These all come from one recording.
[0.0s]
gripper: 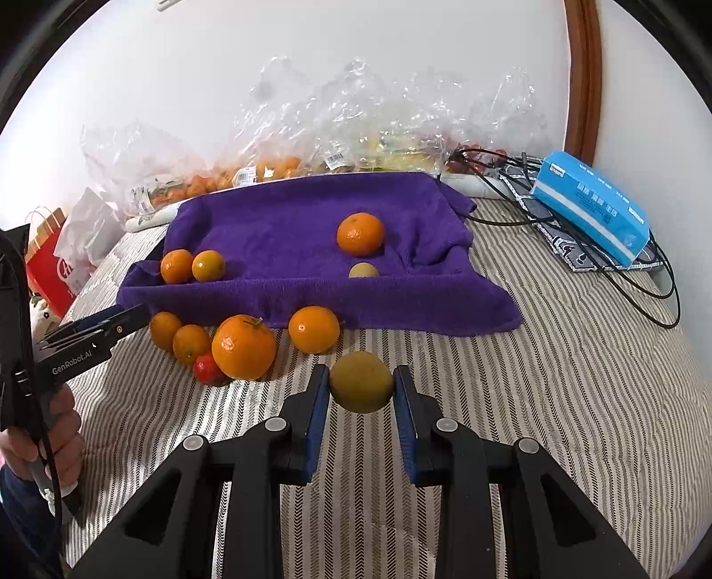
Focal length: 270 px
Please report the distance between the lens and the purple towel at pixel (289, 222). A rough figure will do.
0.31 meters
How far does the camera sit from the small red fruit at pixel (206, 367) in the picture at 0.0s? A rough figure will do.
0.16 meters
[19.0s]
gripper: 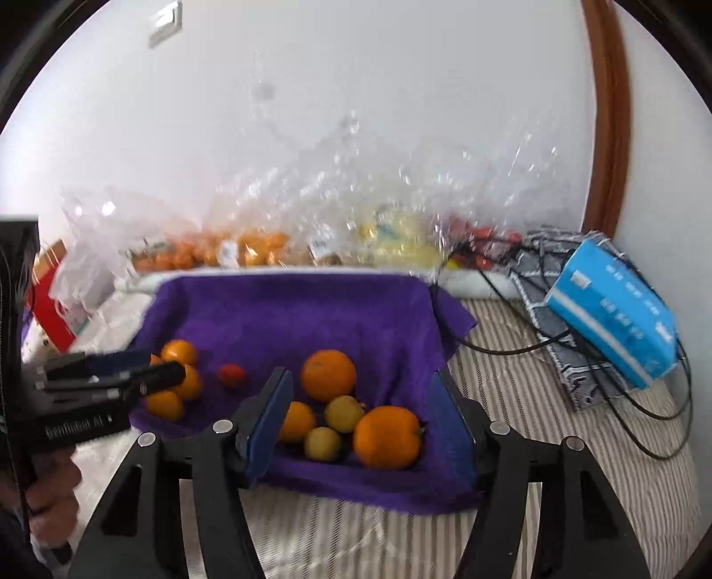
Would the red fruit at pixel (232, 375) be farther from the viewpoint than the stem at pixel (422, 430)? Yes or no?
yes
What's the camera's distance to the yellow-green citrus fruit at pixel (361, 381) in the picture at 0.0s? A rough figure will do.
0.10 meters
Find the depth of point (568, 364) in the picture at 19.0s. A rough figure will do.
0.20 meters
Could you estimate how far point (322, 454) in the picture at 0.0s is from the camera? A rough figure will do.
0.14 meters
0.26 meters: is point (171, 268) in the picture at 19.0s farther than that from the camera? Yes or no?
yes
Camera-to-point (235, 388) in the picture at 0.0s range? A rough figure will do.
0.17 meters
